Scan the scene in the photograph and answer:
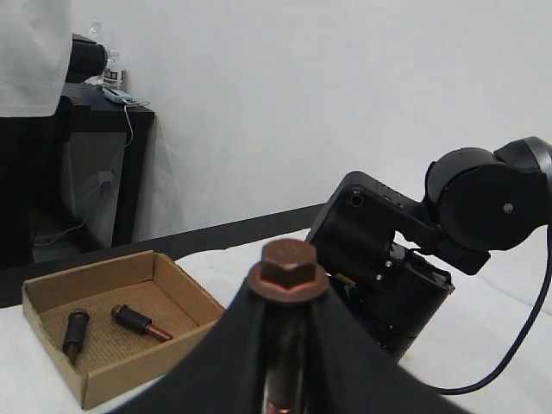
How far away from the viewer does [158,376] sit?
420 mm

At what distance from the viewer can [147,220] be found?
56.95 inches

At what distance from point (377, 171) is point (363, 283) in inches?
20.15

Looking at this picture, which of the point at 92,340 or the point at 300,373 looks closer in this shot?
the point at 300,373

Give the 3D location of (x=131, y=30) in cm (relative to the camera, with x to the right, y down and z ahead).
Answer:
(-46.8, -50.9, 138.3)

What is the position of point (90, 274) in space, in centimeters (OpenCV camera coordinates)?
(-21.5, 10.0, 49.5)

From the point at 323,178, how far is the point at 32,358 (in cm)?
61.8

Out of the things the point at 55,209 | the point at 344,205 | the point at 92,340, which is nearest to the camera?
the point at 344,205

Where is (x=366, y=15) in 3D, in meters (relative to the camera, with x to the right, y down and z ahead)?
(0.160, -0.309, 0.768)

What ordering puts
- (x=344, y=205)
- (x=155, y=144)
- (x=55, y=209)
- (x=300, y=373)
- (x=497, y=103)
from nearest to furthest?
(x=300, y=373) < (x=344, y=205) < (x=497, y=103) < (x=155, y=144) < (x=55, y=209)

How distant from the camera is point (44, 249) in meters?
1.668

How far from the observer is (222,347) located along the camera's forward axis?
0.081 metres

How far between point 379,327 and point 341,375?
10.14 inches

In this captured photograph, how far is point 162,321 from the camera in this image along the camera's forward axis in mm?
491

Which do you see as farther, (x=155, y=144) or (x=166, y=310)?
(x=155, y=144)

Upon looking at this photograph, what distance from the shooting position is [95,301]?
49.9cm

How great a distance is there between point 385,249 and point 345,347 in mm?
233

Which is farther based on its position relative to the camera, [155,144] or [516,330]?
[155,144]

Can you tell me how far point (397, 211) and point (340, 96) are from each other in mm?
566

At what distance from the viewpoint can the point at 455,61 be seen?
2.189 ft

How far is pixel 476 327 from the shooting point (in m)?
0.623

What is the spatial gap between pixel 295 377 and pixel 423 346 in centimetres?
50.9

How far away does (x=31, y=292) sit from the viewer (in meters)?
0.448
